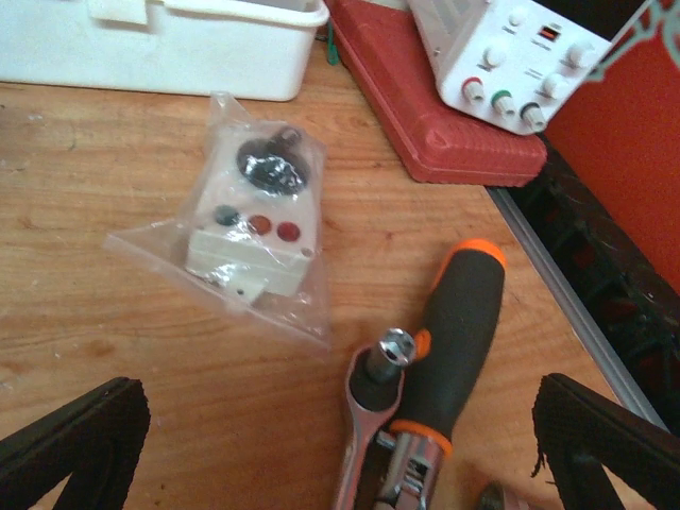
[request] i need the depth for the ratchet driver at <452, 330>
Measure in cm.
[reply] 18.9 centimeters, roughly.
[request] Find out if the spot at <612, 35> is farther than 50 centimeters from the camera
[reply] no
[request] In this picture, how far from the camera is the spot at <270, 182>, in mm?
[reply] 201 millimeters from the camera.
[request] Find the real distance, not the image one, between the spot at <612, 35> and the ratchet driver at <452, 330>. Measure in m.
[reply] Just about 0.223 meters.
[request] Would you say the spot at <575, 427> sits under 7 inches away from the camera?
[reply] yes
